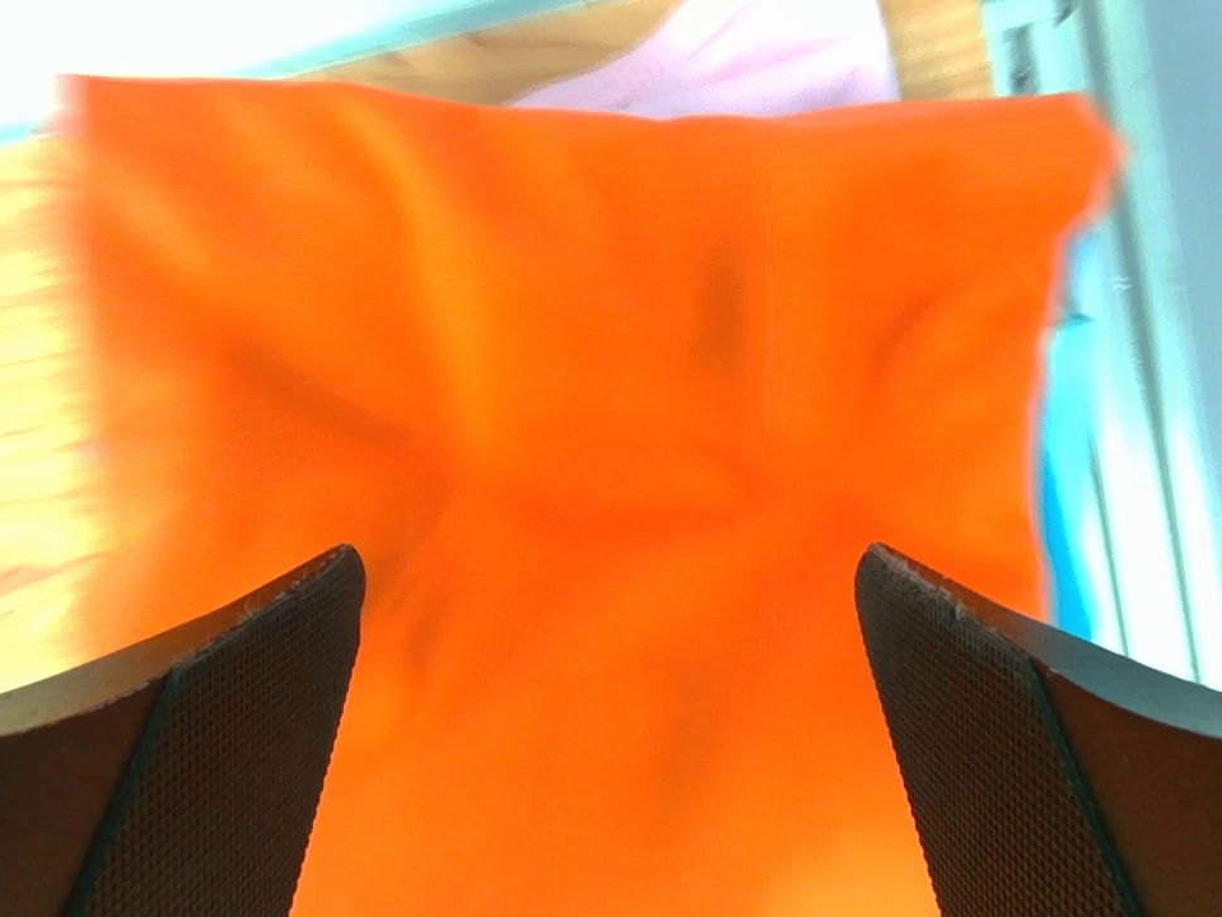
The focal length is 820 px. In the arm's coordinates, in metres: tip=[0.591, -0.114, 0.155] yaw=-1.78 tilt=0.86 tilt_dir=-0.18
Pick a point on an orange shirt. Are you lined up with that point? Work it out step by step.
Orange shirt: pixel (581, 362)
Where the gripper would land if it went straight down: (635, 499)
Gap right in the image ≈ -0.015 m
Gap up in the image ≈ 0.044 m
Image right, in the arm's axes = (cos(yaw), sin(yaw)) = (cos(-1.78), sin(-1.78)) = (-0.208, -0.978)
Image up, in the arm's axes = (-sin(yaw), cos(yaw)) = (0.978, -0.208)
Move = gap right × image right + gap up × image up = -0.015 × (-0.208, -0.978) + 0.044 × (0.978, -0.208) = (0.046, 0.006) m
New position = tip + move = (0.591, -0.114) + (0.046, 0.006) = (0.637, -0.108) m
Length of the move = √(0.046² + 0.006²) = 0.046 m
Lined up (within 0.02 m)? 0.046 ≥ 0.02, so no
